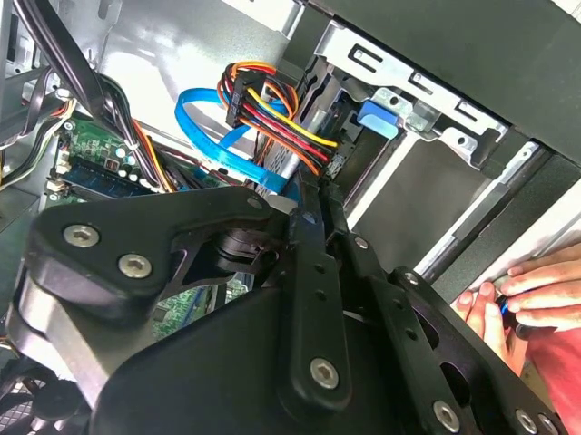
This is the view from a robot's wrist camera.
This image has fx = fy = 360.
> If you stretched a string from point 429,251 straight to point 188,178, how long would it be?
172 mm
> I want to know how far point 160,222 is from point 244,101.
85 mm
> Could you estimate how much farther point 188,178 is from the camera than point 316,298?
179 mm
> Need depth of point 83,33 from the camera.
211 mm
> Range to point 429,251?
175 mm
